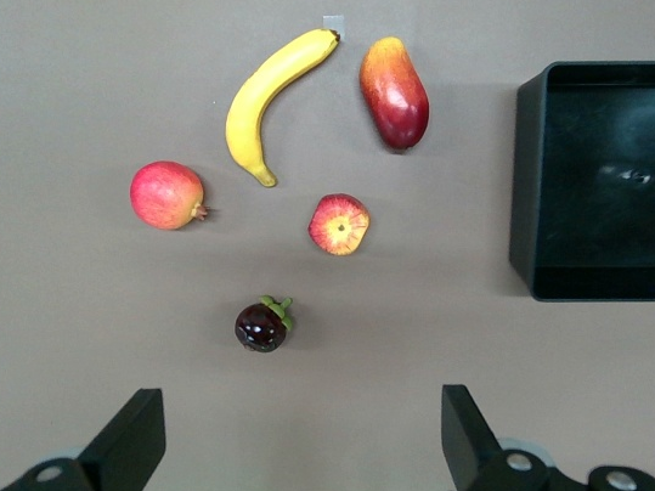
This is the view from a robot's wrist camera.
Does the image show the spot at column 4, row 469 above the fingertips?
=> no
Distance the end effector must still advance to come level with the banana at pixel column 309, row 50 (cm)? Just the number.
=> 36.3
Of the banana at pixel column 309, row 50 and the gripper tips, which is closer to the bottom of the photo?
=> the gripper tips
